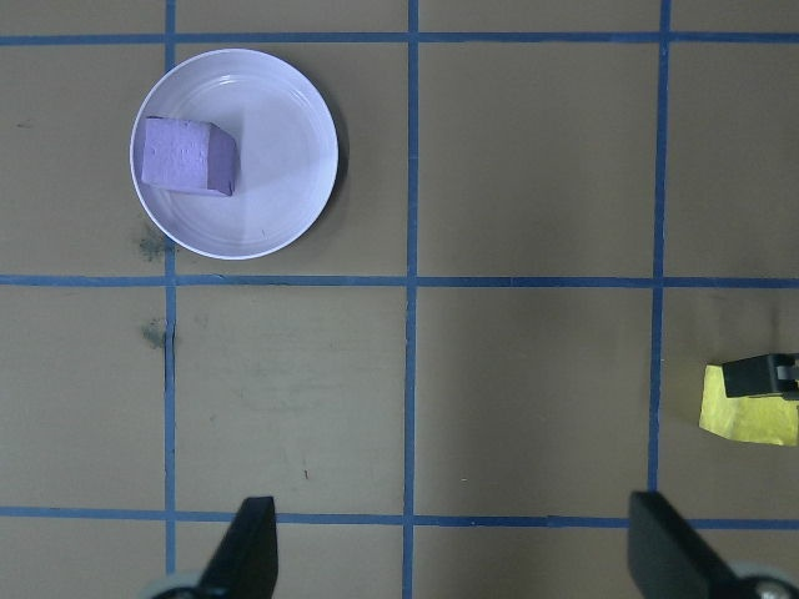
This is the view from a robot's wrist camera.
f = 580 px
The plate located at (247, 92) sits 56.5 cm from the camera.
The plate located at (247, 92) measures 19.7 cm across.
